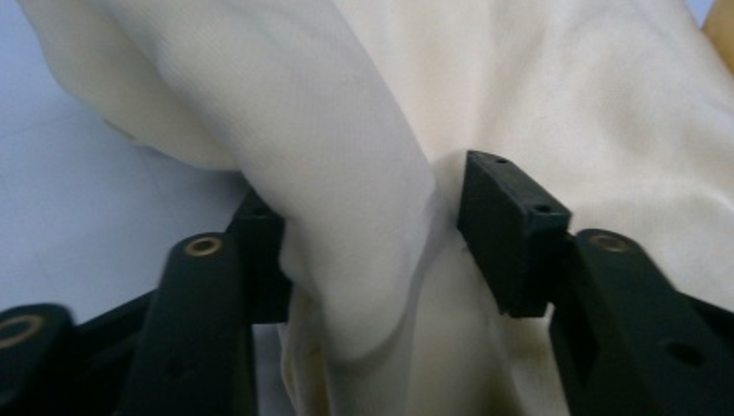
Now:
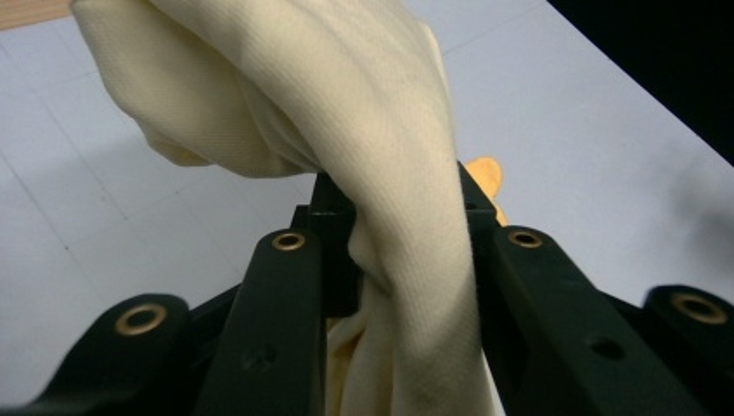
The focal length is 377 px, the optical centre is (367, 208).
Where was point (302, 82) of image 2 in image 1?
moved
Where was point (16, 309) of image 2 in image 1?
out of view
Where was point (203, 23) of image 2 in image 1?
moved
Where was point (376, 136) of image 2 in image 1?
moved
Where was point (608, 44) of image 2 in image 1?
out of view
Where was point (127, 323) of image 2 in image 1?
on the gripper
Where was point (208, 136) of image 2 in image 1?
moved
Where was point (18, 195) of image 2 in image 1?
out of view
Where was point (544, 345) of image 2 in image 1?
on the gripper
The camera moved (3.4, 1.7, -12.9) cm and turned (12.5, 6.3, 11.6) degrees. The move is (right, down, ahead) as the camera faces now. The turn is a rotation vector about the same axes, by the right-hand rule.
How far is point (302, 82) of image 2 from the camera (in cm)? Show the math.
Same point in image 1: it moved, so can't triangulate
Depth ≈ 7.4 cm
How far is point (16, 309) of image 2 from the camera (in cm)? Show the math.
Same point in image 1: out of view, so can't triangulate
Depth ≈ 17.5 cm
